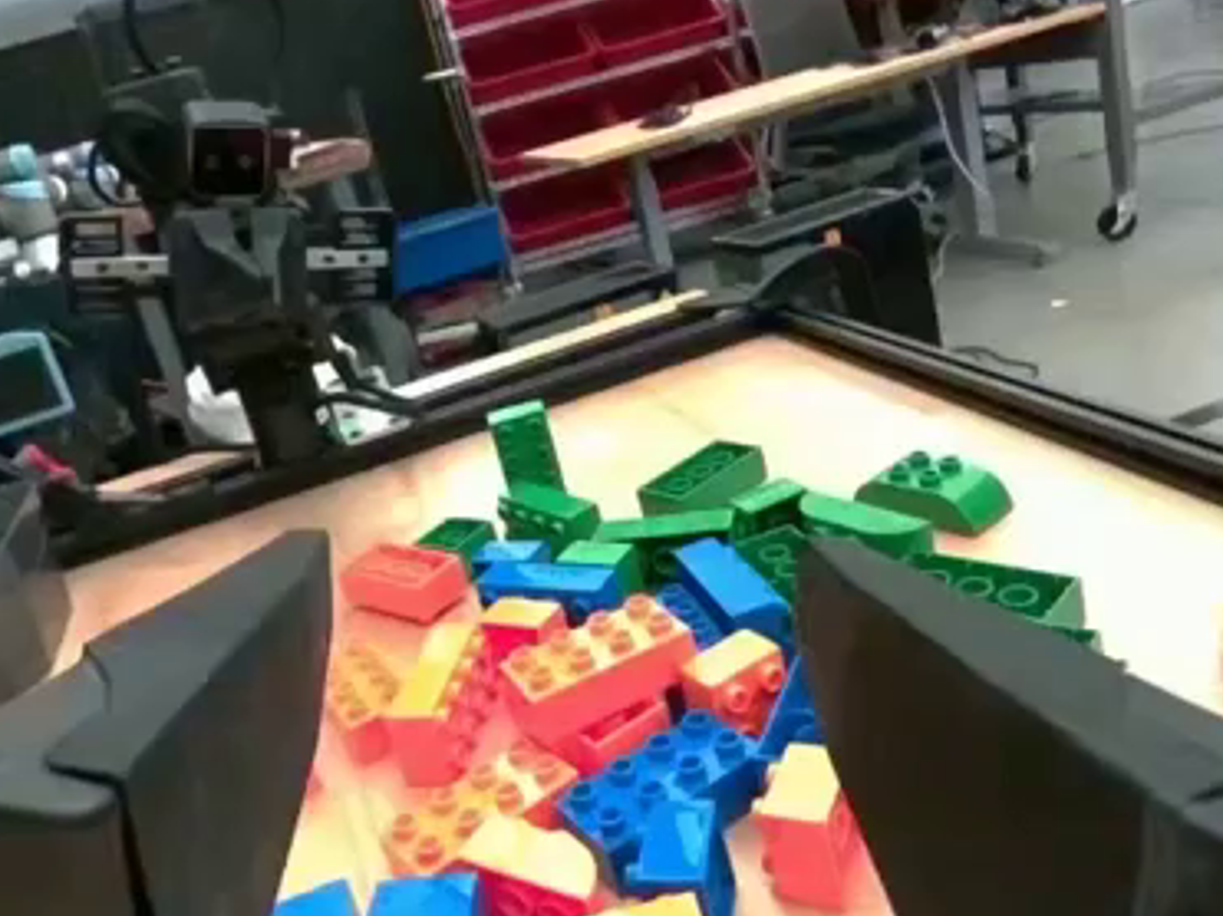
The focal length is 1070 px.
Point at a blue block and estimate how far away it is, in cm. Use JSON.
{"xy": [423, 911], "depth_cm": 30.1}
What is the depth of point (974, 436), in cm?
55.6
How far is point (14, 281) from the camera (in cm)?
263.8
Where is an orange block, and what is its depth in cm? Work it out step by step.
Position in the image: (740, 670)
Edges: (715, 715), (757, 633)
Apparent size = sqrt((757 - 715)^2 + (715 - 633)^2) = 92 px
Actual size ≈ 3.3 cm
Depth = focal length * actual size / apparent size = 1070 * 3.3 / 92 = 38.4 cm
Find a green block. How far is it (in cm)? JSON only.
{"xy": [937, 489], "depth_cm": 47.7}
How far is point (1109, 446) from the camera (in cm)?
49.5
